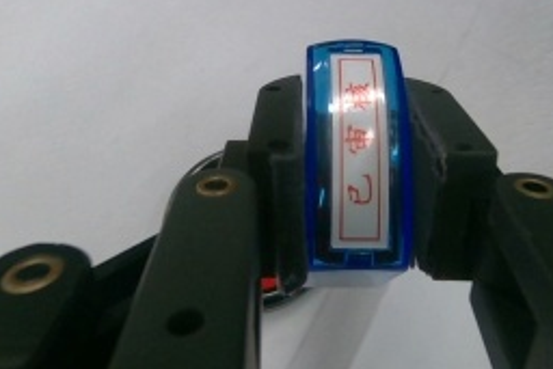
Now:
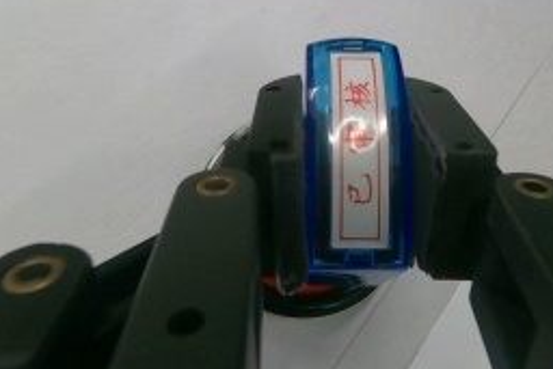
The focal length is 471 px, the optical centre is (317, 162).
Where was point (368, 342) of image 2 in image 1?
[326, 322]
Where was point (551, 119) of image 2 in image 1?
hidden
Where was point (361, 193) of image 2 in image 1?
moved
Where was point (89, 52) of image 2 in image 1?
[65, 131]
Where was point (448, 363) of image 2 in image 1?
[398, 329]
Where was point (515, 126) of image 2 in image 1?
hidden
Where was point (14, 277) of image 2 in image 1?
on the gripper
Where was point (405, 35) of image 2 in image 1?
hidden
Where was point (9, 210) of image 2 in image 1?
hidden
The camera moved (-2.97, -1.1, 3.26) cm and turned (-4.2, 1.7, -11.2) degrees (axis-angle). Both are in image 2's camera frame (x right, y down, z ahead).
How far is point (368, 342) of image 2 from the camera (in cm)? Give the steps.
In image 1: (326, 322)
Lens distortion: small
With the camera's turn undone = (326, 322) rotated by (4.2, -1.7, 11.2) degrees = (285, 282)
Disparity in x = 285 - 368 = -83 px
Pixels from centre = 285 - 317 = -32 px
Depth = (focal length · move right - pixels from centre · move ahead) / disparity = (471 · (-2.97) - (-32) · 3.26) / (-83) = (-1398.87 - (-104.32)) / (-83) = -1294.55 / (-83) = 15.6 cm
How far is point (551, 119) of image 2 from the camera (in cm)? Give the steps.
In image 1: hidden, so can't triangulate
Depth ≈ 20.4 cm
